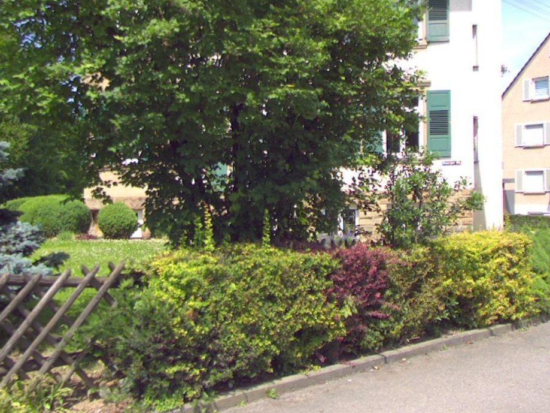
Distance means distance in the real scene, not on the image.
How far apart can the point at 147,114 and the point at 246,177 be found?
4.54 feet

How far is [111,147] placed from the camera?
446 cm

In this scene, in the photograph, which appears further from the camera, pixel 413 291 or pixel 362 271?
pixel 413 291

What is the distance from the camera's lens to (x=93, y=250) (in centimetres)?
1160

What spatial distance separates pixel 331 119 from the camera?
5397 mm

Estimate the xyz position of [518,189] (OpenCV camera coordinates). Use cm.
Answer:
(1493, -104, 3892)

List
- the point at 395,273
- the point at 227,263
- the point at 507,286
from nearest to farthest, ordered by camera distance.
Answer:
the point at 227,263 < the point at 395,273 < the point at 507,286

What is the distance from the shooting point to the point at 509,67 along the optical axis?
2138cm

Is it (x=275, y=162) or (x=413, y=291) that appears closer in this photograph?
(x=275, y=162)

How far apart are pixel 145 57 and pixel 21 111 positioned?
1006 millimetres

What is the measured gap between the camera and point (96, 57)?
407cm

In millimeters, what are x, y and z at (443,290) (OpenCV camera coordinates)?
(1532, 744, 5726)

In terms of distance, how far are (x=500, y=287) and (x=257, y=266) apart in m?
3.42

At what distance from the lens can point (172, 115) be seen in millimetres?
4249

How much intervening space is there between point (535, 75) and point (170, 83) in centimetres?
3836

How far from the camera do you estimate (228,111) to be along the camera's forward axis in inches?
200

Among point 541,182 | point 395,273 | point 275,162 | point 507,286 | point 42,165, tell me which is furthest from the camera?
point 541,182

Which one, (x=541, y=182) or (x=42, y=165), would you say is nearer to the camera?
(x=42, y=165)

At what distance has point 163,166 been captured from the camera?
4970 millimetres

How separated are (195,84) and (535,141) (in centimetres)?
3805

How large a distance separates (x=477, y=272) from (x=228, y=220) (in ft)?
8.76

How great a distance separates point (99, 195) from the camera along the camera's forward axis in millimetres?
4812

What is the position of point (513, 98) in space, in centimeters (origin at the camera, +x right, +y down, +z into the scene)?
(1468, -647, 3897)
